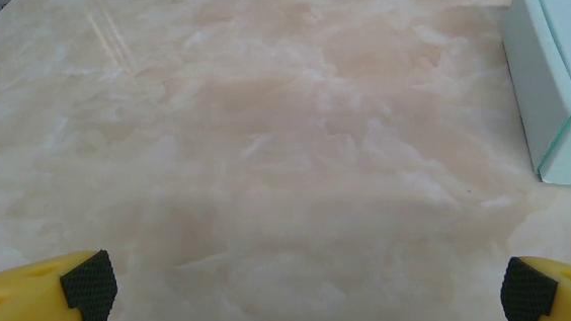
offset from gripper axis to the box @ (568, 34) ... 12cm to the right and 3cm up
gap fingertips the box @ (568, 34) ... 17cm
